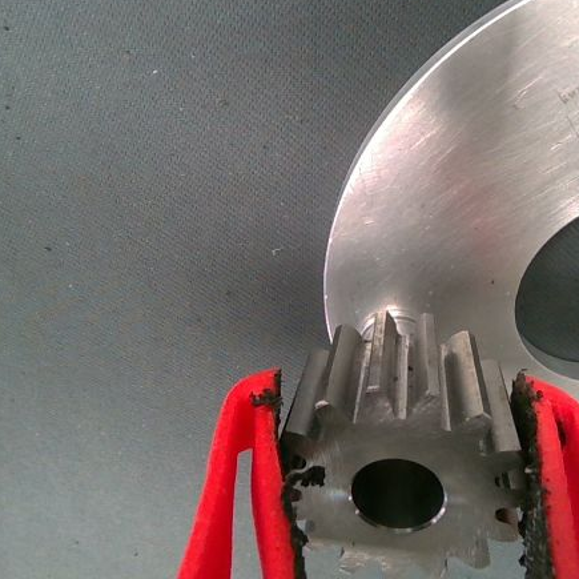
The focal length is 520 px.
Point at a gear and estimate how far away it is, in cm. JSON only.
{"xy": [405, 466], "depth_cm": 8.6}
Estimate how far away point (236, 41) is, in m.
0.100
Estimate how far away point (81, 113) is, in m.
0.108
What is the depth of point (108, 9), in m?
0.098
